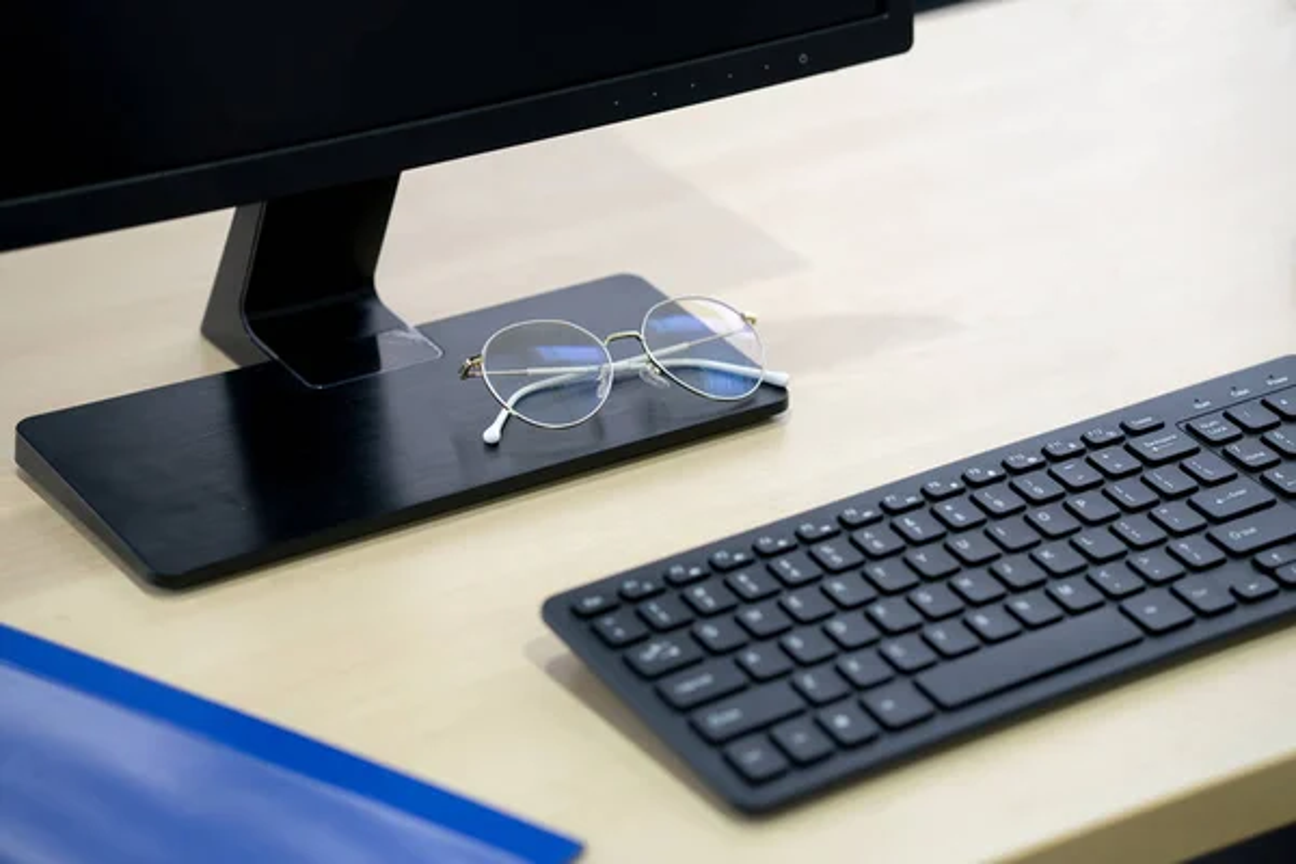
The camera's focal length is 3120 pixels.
Prompt: How long does the metal eyeglass frame at pixel (608, 370) measure from end to end?
Response: 14 cm.

Prompt: How big is the monitor stand at pixel (335, 411) along its longest side?
Response: 35 cm.

Prompt: From this vantage point, how far off is the monitor stand at pixel (335, 411)?
Response: 141 cm.

Prompt: Report the depth value at the metal eyeglass frame at pixel (608, 370).
Response: 144 cm.

Prompt: How long is the eyeglasses at pixel (586, 366) physically?
Response: 14 cm.

Prompt: Guess the length of the spacebar key at pixel (1029, 657).
Response: 9 cm.

